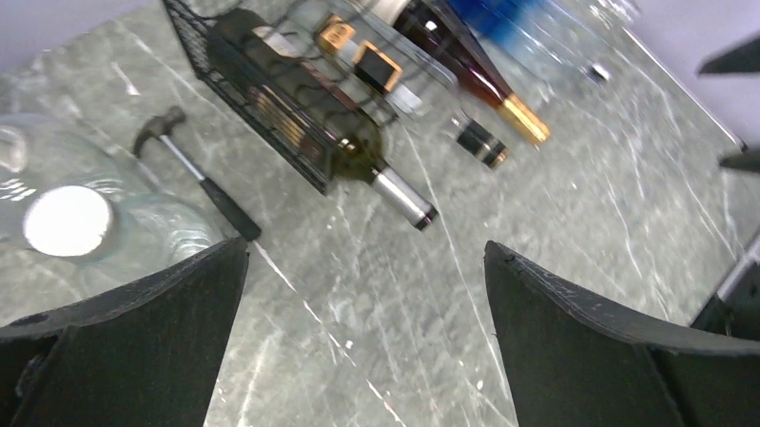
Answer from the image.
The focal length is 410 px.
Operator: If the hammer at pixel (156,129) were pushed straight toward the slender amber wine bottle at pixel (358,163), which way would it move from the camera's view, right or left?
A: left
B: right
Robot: B: right
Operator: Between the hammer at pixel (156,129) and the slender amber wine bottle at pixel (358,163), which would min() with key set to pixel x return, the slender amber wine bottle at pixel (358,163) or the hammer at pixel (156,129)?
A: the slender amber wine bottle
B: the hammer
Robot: B: the hammer
